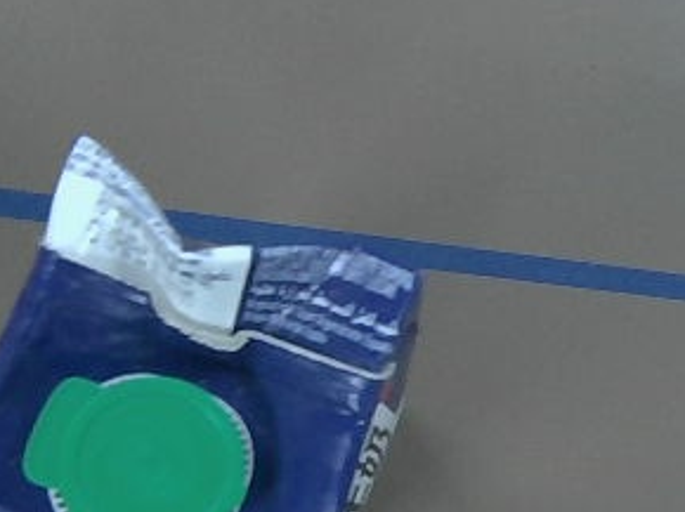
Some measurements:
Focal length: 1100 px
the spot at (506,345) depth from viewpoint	40 cm
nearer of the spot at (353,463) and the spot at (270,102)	the spot at (353,463)
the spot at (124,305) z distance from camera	20 cm
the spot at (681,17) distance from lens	43 cm
